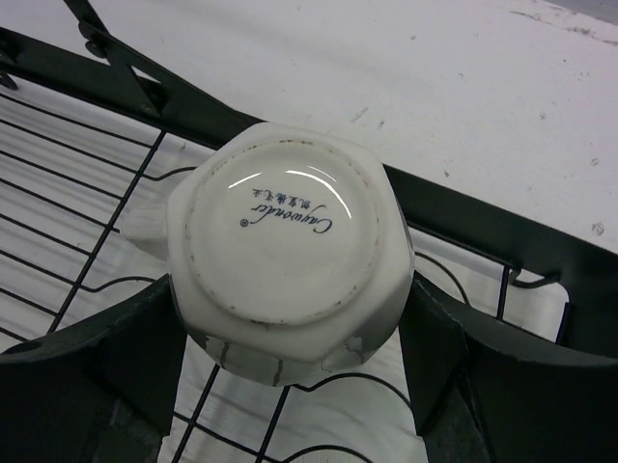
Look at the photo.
**So if the upturned white cup at (x=284, y=240) were to go to where the dish rack at (x=464, y=218) is, what's that move in the camera's left/right, up/down and forward/back? Give it in m. A rough figure will do. Positive means right and up and forward. Answer in JSON.**
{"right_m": 0.08, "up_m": 0.01, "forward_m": 0.09}

**Does the upturned white cup at (x=284, y=240) span less than 0.1 m in width? Answer in JSON.**
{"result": true}

